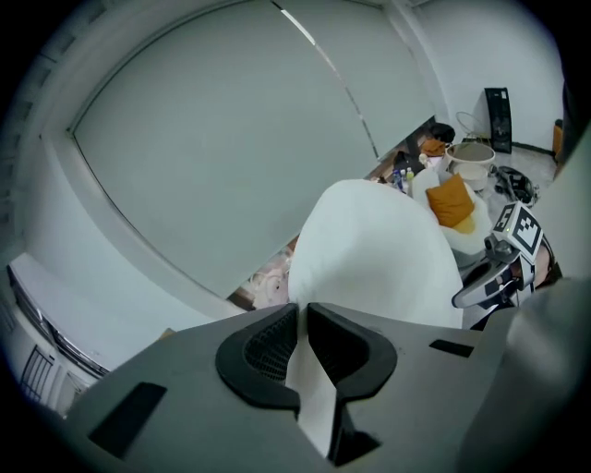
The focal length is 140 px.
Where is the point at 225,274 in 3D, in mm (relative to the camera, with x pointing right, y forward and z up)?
(-498, 877, -274)

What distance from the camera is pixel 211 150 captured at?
23.48 inches

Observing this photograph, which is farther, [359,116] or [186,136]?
[359,116]

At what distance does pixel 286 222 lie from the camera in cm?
90.0

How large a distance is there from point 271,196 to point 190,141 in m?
0.546

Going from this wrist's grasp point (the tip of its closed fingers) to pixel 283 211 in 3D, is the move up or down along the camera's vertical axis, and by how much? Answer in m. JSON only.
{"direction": "up", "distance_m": 0.204}

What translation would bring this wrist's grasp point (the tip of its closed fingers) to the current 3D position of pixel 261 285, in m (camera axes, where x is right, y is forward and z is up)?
(-0.281, 0.879, -0.319)

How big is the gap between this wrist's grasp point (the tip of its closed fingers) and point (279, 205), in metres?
0.780

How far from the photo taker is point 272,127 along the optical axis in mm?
663

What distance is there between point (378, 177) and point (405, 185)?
0.251 meters

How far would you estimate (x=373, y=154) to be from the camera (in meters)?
0.951

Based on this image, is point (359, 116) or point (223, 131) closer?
point (223, 131)

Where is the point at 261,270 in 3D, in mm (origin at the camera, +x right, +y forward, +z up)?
(-300, 1101, -288)

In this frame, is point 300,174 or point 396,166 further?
point 396,166

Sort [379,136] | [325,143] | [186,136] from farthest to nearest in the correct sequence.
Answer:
[379,136] → [325,143] → [186,136]

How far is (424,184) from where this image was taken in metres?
0.870

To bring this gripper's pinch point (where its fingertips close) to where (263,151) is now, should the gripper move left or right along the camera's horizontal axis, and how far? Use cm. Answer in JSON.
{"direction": "left", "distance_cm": 20.1}

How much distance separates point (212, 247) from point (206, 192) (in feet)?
1.078

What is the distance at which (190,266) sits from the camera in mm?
765

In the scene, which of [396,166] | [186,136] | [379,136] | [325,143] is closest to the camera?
[186,136]

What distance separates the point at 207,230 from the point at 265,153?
55.4 centimetres

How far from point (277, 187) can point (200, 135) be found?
0.514m

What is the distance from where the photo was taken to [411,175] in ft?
3.123

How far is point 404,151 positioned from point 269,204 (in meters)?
1.578

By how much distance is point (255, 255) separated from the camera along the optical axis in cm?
90.5

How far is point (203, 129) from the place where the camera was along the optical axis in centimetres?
54.1

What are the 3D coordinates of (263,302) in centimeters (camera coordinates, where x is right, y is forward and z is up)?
(-23.4, 87.1, -45.5)
